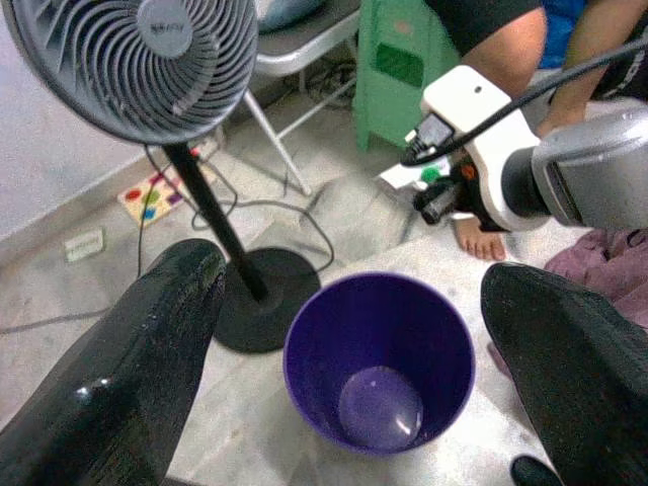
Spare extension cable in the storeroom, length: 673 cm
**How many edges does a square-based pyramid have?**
8 edges

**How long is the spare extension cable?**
673 cm

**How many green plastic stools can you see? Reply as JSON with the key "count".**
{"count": 1}

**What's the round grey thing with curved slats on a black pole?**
It's a pedestal fan standing on the floor.

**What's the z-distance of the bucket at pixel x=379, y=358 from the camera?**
81.5 cm from the camera.

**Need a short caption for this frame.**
Wrist view of a cluttered floor workspace

